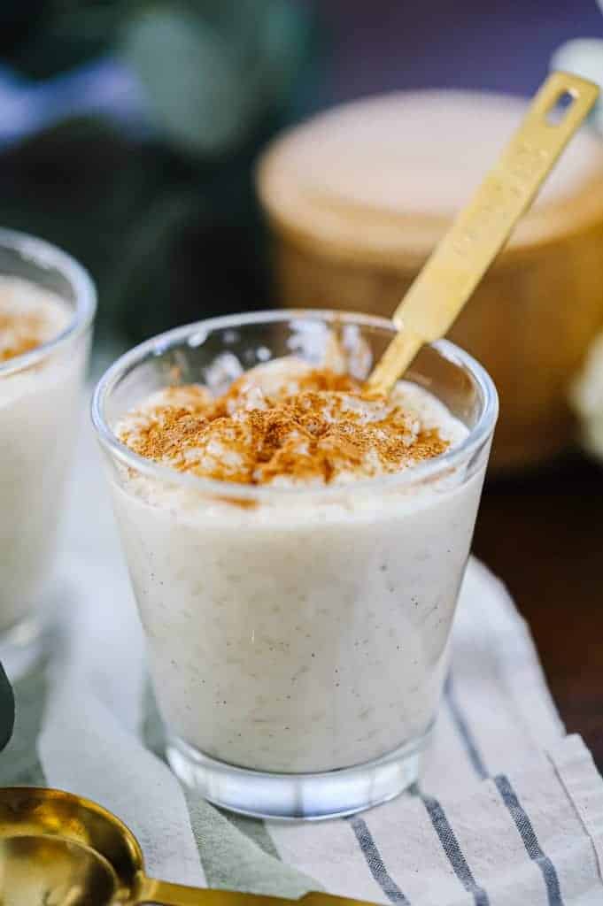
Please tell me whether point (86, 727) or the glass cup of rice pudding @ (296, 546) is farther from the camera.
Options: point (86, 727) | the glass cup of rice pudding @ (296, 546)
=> point (86, 727)
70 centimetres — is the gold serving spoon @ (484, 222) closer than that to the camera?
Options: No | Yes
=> Yes
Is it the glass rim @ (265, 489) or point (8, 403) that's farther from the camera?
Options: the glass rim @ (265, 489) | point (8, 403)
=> point (8, 403)
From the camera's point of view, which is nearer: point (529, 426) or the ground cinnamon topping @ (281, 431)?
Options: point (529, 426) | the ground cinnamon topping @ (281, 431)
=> the ground cinnamon topping @ (281, 431)
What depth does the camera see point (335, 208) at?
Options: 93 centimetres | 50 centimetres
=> 50 centimetres
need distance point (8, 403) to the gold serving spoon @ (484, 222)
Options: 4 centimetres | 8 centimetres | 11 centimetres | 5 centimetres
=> 11 centimetres
